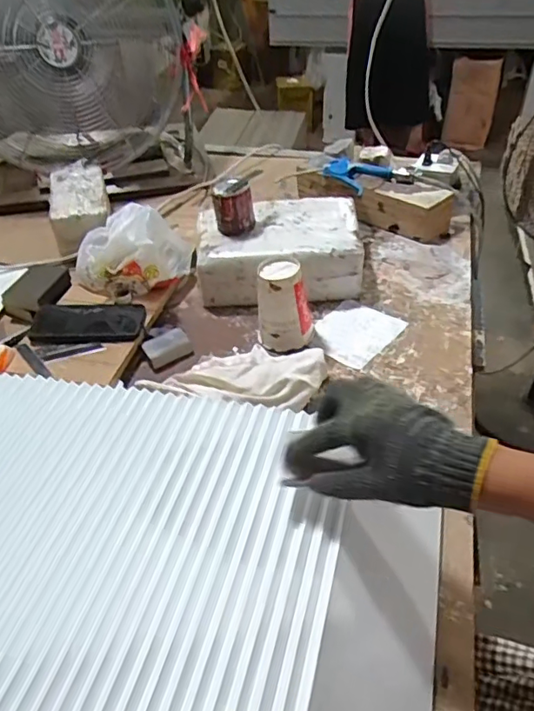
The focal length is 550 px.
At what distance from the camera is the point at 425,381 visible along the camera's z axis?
0.746m

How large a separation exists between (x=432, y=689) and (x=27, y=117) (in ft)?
4.122

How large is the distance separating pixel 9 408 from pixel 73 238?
0.508 m

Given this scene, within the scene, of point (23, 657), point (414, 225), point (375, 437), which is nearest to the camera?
point (375, 437)

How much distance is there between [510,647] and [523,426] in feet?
3.848

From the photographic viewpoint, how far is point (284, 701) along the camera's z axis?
1.413 ft

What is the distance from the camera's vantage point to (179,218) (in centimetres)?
109.9

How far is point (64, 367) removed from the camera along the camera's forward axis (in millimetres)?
793

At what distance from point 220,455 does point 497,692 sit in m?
0.345

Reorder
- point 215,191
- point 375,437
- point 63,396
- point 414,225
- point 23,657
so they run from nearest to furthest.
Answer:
point 375,437 → point 23,657 → point 63,396 → point 215,191 → point 414,225

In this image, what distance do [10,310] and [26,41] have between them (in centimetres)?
53.8

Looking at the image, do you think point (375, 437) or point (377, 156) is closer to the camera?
point (375, 437)

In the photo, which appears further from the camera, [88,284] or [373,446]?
[88,284]

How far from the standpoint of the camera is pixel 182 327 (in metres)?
0.895

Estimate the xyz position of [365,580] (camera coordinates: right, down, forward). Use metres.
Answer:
(0.084, 0.191, 0.466)

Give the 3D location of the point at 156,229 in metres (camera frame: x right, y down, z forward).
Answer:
(-0.187, -0.212, 0.924)

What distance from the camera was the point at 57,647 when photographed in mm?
474

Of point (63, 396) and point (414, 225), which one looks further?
point (414, 225)

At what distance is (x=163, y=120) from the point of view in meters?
1.474

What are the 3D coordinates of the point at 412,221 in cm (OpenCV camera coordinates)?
(27.1, -25.0, 101.9)

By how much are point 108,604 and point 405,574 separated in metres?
0.276

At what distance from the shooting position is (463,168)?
1145 mm

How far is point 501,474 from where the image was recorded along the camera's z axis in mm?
393
